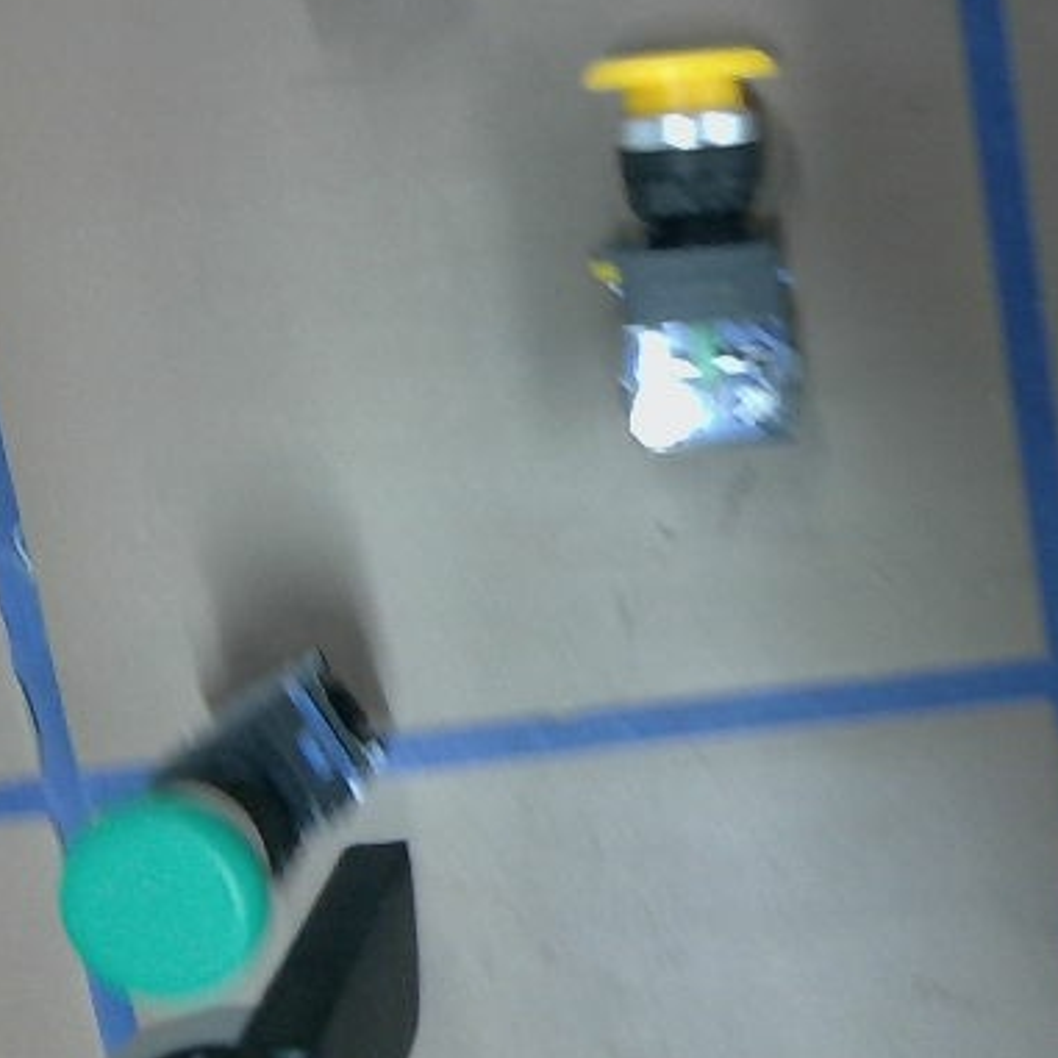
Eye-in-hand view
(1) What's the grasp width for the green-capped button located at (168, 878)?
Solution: 3.6 cm wide.
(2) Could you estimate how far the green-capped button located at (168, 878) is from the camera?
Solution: I'd estimate 22.9 cm.
